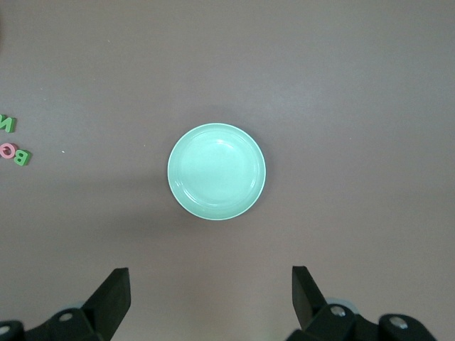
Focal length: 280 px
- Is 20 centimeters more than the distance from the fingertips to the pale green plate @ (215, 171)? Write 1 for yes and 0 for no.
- 0
